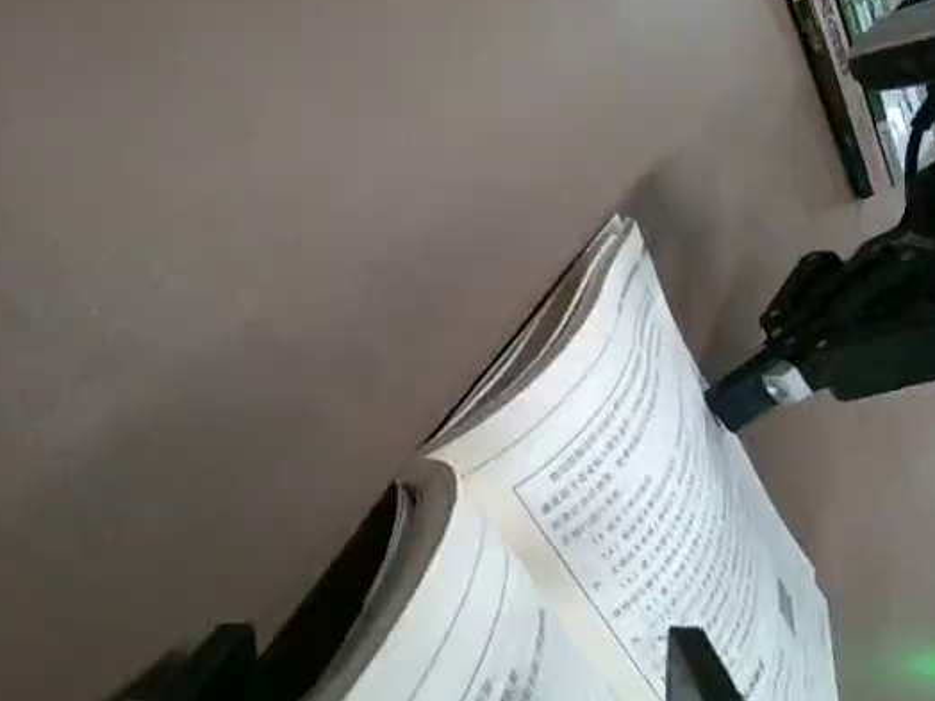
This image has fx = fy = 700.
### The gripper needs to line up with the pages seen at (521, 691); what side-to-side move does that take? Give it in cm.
1.2 cm to the right

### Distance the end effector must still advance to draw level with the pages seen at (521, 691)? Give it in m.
0.008 m

